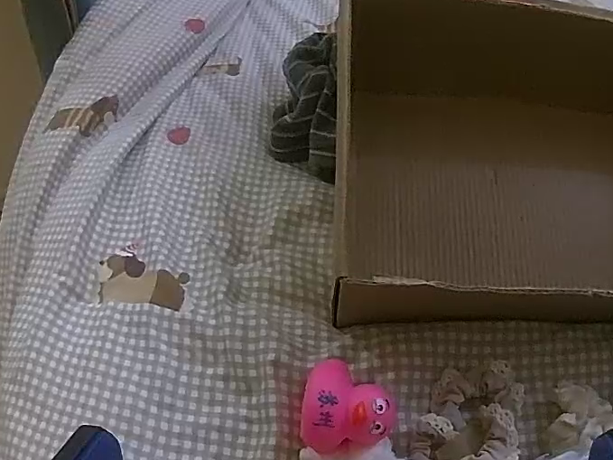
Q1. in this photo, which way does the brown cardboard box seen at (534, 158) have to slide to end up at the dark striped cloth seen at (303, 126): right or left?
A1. Left.

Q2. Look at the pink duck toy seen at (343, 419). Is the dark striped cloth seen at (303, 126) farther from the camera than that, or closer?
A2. Farther.

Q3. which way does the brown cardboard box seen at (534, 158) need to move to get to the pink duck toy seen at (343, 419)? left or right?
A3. Left.

